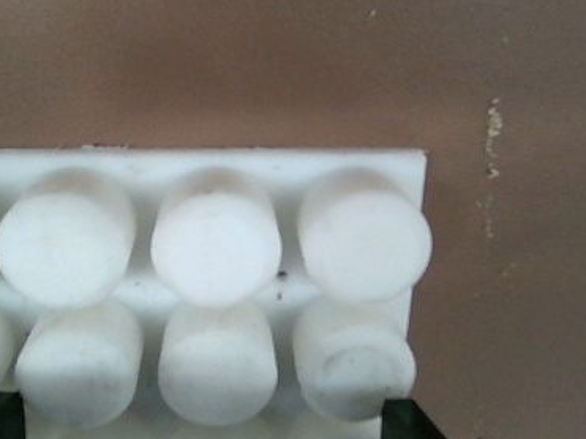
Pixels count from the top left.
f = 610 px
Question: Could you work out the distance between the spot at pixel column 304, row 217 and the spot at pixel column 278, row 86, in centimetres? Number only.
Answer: 3.0

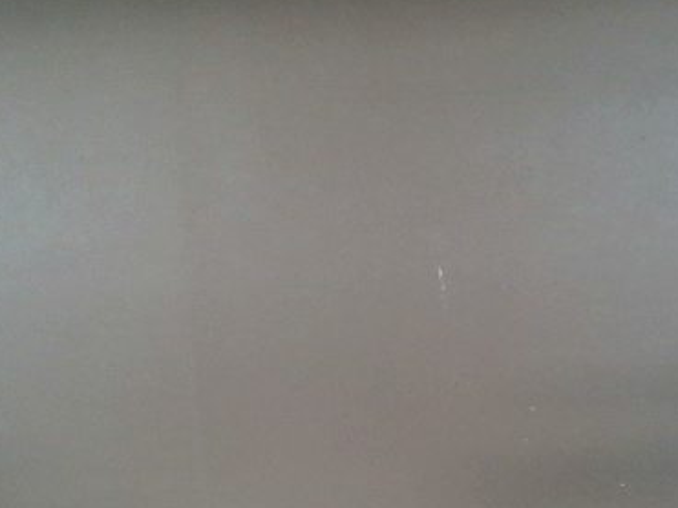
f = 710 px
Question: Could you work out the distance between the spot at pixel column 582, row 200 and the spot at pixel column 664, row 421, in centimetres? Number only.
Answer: 19.9

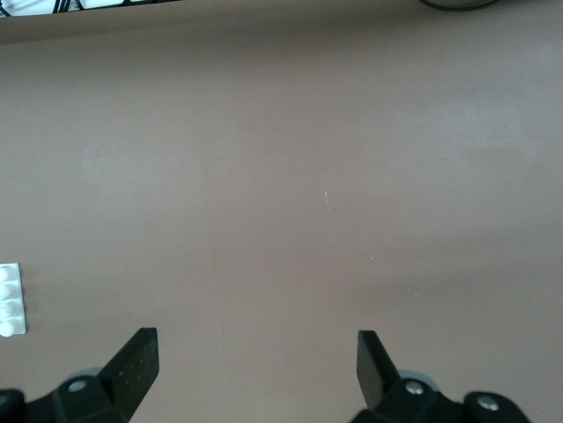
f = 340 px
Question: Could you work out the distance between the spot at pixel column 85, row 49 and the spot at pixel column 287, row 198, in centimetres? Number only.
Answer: 43.2

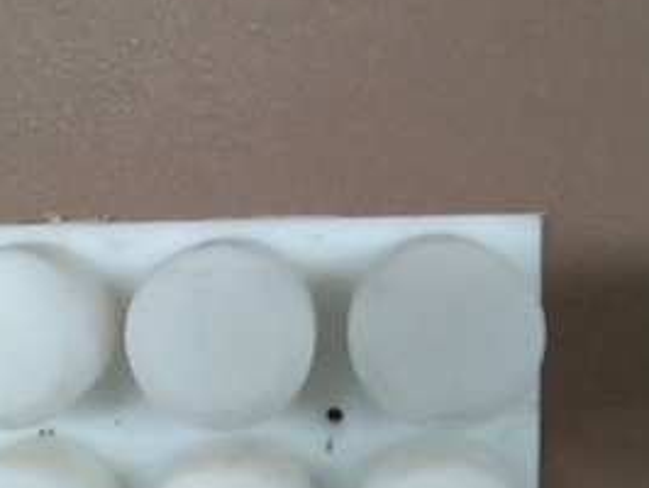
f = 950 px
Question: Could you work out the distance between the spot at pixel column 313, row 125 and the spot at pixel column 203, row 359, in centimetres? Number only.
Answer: 4.8

